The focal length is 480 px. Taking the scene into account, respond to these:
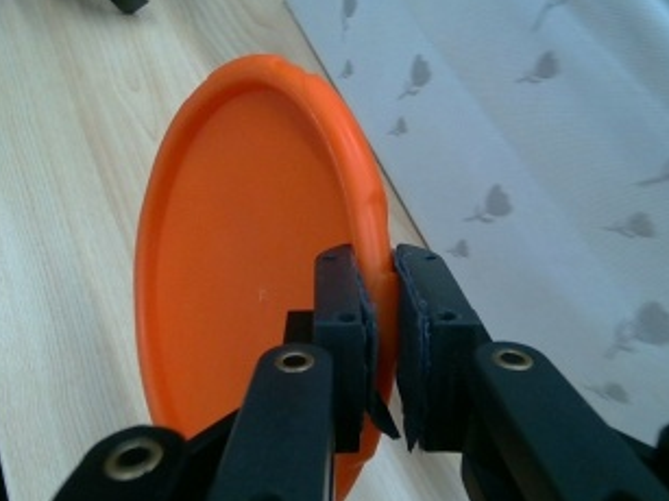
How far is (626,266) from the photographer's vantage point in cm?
20.3

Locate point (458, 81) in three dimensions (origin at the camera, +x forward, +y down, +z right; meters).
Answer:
(0.263, -0.094, 0.069)

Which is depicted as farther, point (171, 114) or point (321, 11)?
point (321, 11)

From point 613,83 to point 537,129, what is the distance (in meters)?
0.041

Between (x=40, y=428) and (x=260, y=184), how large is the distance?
169mm

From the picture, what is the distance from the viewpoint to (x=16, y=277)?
10.40 inches

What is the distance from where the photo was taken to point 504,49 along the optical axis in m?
0.228

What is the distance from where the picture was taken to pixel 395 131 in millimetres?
330

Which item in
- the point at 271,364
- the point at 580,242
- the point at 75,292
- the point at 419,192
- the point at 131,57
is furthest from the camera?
the point at 131,57

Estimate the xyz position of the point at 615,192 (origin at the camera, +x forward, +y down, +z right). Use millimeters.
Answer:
(199, -24, 119)

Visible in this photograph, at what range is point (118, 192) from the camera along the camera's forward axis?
0.304 m

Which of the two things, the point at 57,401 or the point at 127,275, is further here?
the point at 127,275

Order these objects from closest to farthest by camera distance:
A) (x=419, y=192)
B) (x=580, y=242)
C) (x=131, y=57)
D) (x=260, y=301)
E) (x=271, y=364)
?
(x=271, y=364) → (x=260, y=301) → (x=580, y=242) → (x=419, y=192) → (x=131, y=57)

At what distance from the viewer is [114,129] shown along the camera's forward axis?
327 mm

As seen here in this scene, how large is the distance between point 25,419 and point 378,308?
0.221 meters

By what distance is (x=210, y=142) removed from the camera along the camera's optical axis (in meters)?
0.201

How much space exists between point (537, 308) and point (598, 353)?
0.038 m

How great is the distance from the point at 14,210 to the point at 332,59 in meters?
0.251

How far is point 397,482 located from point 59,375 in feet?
0.613

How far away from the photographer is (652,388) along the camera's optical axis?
0.681 feet

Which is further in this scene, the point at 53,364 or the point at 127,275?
the point at 127,275

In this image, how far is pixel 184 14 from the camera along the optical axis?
1.312 feet

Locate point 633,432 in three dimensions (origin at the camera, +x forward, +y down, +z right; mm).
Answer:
(223, 87, 142)
